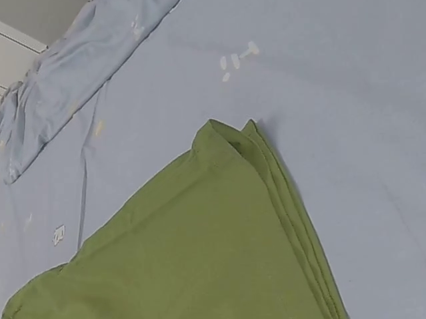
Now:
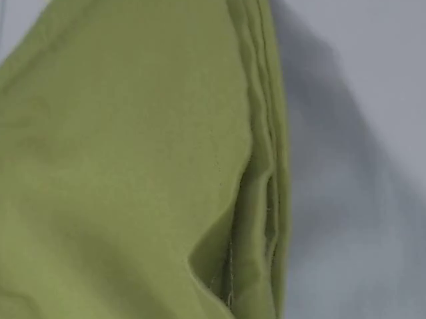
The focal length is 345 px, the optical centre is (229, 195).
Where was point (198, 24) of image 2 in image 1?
out of view
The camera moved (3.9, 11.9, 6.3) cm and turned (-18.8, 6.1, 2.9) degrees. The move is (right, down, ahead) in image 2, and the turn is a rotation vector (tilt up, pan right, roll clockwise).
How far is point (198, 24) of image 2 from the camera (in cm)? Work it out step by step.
In image 1: out of view, so can't triangulate
Depth ≈ 14.3 cm
